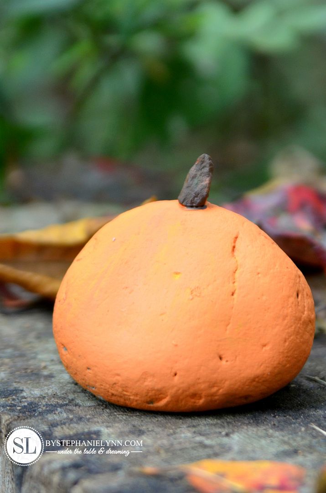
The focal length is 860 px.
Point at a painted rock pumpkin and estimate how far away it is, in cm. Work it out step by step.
Pixel: (183, 308)
Opposite edges: (55, 308), (312, 306)
Span in the image = sqrt((312 - 55)**2 + (308 - 306)**2) = 257 px
Physical span ~ 8.9 cm
Distance from the camera = focal length * physical span / span in the image = 860 * 8.9 / 257 = 29.8 cm
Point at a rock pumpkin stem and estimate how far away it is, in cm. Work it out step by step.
Pixel: (197, 183)
Opposite edges: (188, 207), (208, 154)
Span in the image = sqrt((208 - 188)**2 + (207 - 154)**2) = 57 px
Physical span ~ 2.1 cm
Distance from the camera = focal length * physical span / span in the image = 860 * 2.1 / 57 = 31.7 cm
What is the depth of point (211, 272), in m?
0.300
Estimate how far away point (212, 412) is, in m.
0.305
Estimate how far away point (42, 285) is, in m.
0.417
